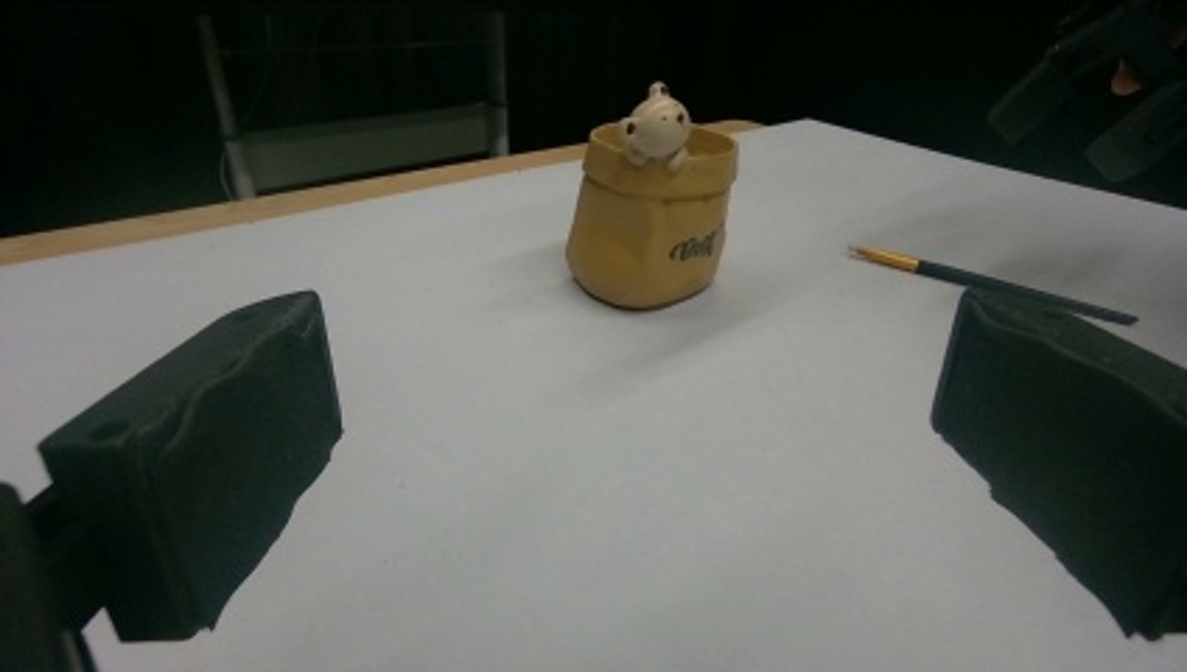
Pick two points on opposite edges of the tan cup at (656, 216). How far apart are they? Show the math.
Actual size: about 7.5 cm
Endpoints: (577, 203), (723, 227)
Size in the image = sqrt((723 - 577)^2 + (227 - 203)^2) = 148 px
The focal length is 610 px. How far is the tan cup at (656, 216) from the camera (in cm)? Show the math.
Depth = focal length * actual size / size in the image = 610 * 7.5 / 148 = 30.9 cm
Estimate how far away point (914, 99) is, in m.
1.01
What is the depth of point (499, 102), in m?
1.82
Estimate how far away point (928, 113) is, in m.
0.99
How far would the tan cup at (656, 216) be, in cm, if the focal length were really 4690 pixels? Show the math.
Depth = focal length * actual size / size in the image = 4690 * 7.5 / 148 = 237.7 cm
